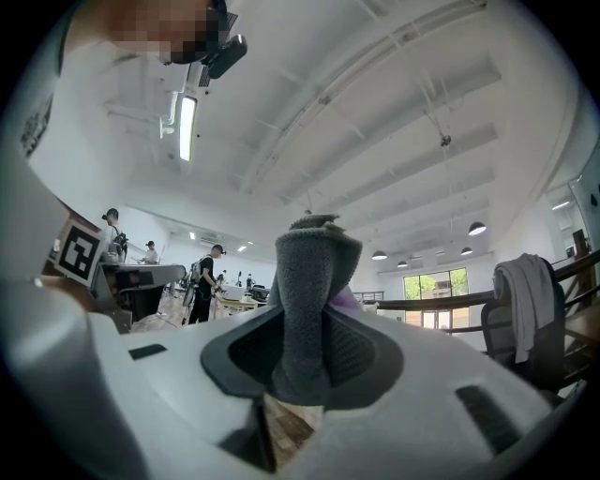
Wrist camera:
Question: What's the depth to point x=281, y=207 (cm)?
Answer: 435.8 centimetres

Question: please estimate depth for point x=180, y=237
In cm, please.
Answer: 568.1 centimetres

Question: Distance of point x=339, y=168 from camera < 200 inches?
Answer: Yes

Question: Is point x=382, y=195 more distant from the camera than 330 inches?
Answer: No

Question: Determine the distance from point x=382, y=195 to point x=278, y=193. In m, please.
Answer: 2.963 metres

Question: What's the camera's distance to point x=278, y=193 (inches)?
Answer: 154.0 inches

